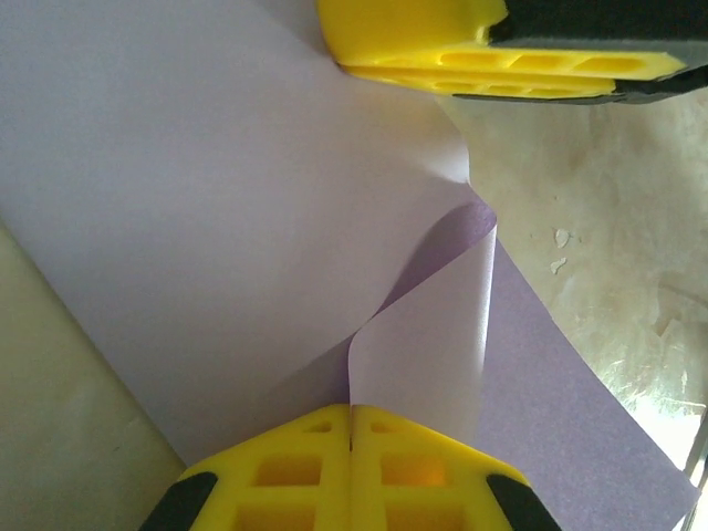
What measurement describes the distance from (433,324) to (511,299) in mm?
32

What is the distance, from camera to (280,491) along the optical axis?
6.0cm

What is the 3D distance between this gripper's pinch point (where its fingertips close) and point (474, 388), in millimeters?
39

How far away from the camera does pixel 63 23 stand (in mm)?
69

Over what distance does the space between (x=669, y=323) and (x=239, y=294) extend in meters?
0.217

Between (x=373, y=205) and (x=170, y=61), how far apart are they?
5.2 centimetres

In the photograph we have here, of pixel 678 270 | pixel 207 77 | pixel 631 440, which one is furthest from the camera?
pixel 678 270

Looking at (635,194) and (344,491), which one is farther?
(635,194)

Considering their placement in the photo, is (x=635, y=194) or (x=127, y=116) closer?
(x=127, y=116)

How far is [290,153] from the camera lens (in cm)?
9.2

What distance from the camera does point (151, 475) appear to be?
0.244 ft

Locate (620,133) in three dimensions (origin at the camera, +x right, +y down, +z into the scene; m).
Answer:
(0.116, -0.058, 0.183)

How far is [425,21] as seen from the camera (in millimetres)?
69

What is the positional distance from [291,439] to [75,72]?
7.1cm

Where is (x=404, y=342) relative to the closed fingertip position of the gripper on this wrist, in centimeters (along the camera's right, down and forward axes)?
(1.3, -1.7, 1.0)

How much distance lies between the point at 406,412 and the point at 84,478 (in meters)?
0.065

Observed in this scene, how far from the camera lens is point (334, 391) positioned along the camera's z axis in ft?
0.316

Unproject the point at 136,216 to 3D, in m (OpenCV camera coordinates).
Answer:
(-0.036, -0.009, 0.074)

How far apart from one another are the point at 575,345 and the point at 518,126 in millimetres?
80

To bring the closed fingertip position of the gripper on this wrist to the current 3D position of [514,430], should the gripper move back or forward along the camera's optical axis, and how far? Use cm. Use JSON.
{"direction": "forward", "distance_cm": 2.9}

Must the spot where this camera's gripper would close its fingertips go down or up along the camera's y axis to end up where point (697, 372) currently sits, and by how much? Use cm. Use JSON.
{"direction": "down", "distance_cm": 2.0}

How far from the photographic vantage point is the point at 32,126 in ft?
0.218

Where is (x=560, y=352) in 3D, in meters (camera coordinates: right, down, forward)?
(0.066, 0.026, 0.134)

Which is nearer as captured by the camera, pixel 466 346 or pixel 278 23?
pixel 278 23

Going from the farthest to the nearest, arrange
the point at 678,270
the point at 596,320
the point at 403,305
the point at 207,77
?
the point at 678,270 → the point at 596,320 → the point at 403,305 → the point at 207,77

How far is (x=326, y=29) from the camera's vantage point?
0.087m

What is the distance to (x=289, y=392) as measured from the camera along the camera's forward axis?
0.090 m
